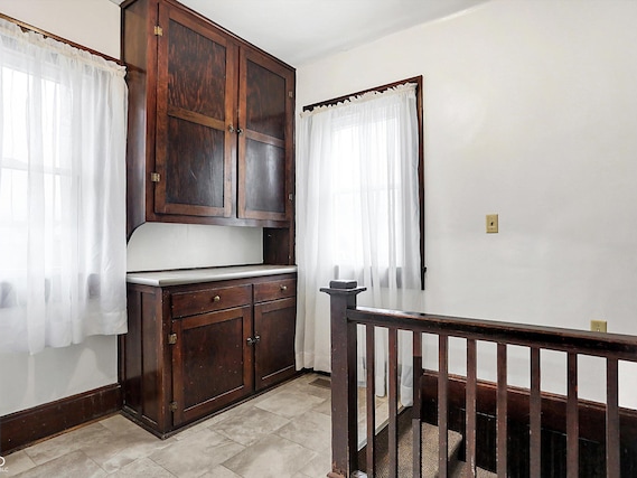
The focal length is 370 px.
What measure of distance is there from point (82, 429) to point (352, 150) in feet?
8.18

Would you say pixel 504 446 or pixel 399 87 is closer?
pixel 504 446

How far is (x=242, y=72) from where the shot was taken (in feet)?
9.29

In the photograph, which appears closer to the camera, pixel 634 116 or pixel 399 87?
pixel 634 116

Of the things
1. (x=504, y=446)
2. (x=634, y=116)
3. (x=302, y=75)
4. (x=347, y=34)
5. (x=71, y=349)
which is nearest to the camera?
(x=504, y=446)

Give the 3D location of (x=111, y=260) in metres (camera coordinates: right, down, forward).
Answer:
(-1.23, 0.13, 2.27)

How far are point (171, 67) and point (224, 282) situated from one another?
1395 millimetres

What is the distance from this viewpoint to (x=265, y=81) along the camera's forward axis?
3.02 m

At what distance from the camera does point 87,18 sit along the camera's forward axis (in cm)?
230

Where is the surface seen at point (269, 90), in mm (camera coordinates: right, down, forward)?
(-395, -1206, 3043)

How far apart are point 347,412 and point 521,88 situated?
2.07 m

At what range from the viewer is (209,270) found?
285cm

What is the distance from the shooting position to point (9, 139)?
191cm

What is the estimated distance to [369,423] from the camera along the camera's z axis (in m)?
1.48

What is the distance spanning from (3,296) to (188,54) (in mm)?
1747

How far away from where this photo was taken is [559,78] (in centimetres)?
209

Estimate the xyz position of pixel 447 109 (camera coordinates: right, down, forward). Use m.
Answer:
(0.86, -0.87, 2.48)

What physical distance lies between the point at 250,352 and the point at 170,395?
60cm

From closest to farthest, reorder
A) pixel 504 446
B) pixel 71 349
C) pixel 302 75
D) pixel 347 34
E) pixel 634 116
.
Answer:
1. pixel 504 446
2. pixel 634 116
3. pixel 71 349
4. pixel 347 34
5. pixel 302 75

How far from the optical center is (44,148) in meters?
2.04

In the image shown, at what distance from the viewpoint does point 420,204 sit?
257cm

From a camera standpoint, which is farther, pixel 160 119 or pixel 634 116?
pixel 160 119

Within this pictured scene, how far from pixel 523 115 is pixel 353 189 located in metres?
1.21
